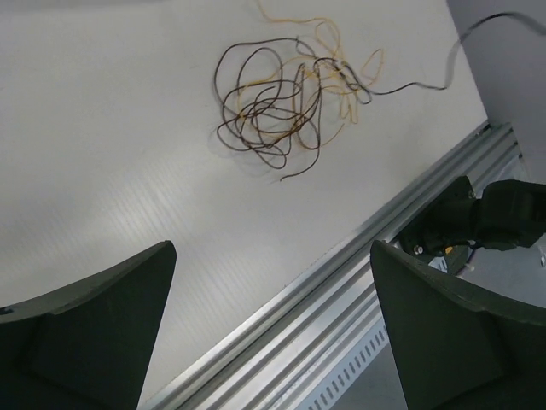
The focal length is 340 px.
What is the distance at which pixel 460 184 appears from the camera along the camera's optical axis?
1.867 ft

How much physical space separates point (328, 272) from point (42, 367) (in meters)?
0.39

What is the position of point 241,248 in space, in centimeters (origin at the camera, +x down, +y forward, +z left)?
(4.3, 37.4, 3.8)

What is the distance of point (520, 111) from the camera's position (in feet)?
2.12

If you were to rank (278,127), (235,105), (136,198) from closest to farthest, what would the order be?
(136,198), (235,105), (278,127)

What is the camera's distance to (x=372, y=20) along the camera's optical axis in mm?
495

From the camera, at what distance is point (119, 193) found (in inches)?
12.41

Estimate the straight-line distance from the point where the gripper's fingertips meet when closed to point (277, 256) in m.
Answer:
0.25

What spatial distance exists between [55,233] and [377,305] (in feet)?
1.31

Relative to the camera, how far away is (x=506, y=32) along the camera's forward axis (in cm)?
59.8

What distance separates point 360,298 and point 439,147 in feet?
0.97

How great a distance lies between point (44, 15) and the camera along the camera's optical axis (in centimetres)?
29.2

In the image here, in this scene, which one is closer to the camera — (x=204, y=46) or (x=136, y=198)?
(x=136, y=198)

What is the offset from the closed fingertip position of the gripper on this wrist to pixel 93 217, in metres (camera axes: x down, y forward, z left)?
(-0.011, 0.153, 0.164)

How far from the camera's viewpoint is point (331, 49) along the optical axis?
45.3 centimetres

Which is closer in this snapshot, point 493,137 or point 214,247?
point 214,247

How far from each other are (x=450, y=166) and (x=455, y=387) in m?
0.57

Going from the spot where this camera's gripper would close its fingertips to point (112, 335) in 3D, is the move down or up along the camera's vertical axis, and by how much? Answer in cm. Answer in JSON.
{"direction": "down", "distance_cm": 1.8}

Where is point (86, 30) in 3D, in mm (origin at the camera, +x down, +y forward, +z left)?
(-167, 307, 175)

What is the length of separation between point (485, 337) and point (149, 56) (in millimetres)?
363

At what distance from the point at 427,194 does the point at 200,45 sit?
40.1cm

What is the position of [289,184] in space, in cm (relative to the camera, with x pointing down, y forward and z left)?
(-3.2, 41.0, -1.8)

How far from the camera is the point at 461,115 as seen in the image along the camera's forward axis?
0.60 meters

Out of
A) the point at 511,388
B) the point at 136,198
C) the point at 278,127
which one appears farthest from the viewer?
the point at 278,127

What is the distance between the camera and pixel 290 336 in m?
0.40

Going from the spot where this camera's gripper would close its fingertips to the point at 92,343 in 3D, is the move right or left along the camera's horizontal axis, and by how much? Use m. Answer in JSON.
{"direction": "left", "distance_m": 0.045}
